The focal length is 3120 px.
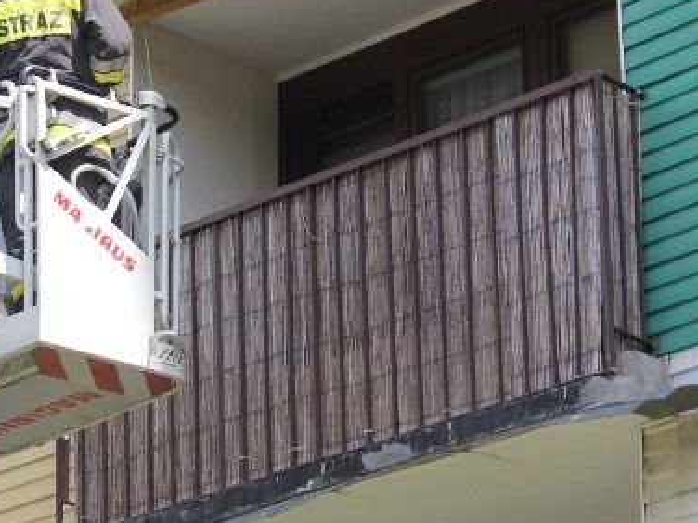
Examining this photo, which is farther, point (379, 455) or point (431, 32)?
point (431, 32)

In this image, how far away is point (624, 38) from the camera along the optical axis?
14726 mm

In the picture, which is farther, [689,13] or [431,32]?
[431,32]

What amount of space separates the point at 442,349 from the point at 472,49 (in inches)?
118

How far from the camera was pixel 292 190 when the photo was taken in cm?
1547

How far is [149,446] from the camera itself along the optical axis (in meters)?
15.8

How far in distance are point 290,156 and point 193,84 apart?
780 mm

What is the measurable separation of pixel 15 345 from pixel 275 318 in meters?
2.42

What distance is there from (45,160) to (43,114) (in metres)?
0.22

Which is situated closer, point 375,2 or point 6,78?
point 6,78

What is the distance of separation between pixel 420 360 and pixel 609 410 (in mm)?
1289

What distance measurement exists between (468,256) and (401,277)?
0.46 metres

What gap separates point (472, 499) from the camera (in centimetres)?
1480

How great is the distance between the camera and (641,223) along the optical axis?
14.3 m

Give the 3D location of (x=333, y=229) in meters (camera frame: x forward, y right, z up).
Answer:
(15.23, -0.08, 0.16)

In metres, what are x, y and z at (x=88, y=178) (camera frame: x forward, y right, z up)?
(13.93, -1.17, 0.37)

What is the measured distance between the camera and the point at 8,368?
13.4 m

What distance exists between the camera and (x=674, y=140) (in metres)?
14.3

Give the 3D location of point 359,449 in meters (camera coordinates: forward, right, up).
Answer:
(14.53, 0.05, -0.88)

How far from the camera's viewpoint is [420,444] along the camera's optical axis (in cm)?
1420

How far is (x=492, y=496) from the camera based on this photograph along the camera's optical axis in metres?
14.8
